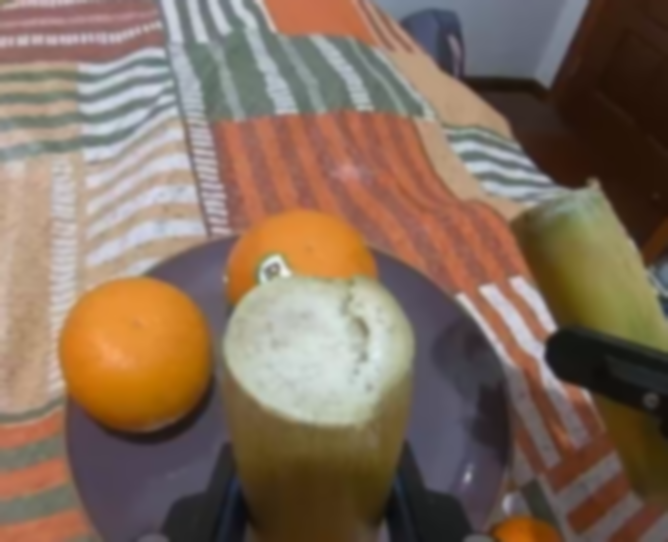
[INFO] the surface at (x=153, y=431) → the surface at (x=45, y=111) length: 10.1 inches.
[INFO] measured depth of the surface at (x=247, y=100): 13.2 inches.
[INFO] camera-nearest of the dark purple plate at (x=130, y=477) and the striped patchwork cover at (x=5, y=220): The dark purple plate.
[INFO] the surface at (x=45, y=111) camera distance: 11.5 inches.
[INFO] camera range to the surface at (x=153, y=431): 7.2 inches.
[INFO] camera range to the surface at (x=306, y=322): 3.1 inches.
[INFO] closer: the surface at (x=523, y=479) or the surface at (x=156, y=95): The surface at (x=523, y=479).
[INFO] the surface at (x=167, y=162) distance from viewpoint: 10.9 inches.
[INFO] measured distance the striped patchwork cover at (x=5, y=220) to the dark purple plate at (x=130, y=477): 7.4 inches.
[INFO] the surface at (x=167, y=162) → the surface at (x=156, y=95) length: 3.3 inches.
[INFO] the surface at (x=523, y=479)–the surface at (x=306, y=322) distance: 6.6 inches.
